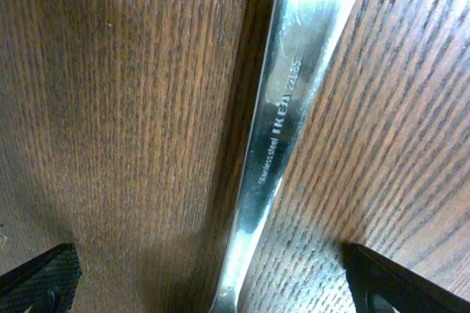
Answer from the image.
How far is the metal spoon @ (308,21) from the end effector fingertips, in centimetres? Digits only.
7.6
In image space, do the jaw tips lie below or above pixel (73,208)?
below
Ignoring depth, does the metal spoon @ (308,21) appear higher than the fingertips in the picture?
yes
